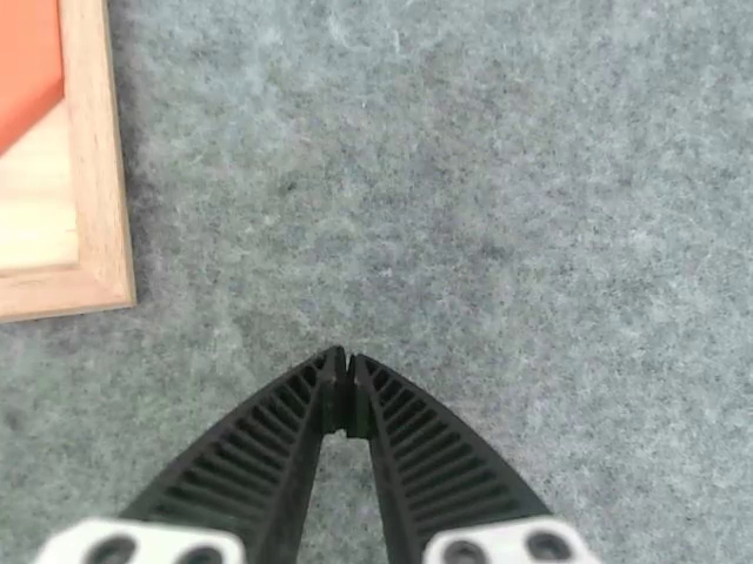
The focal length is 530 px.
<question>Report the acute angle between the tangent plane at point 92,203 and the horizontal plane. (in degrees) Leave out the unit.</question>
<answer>9</answer>
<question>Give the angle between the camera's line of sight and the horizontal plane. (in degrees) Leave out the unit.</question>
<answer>74</answer>
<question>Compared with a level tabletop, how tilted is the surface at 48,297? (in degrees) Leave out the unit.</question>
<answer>24</answer>
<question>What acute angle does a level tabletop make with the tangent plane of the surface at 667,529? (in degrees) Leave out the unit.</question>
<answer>0</answer>
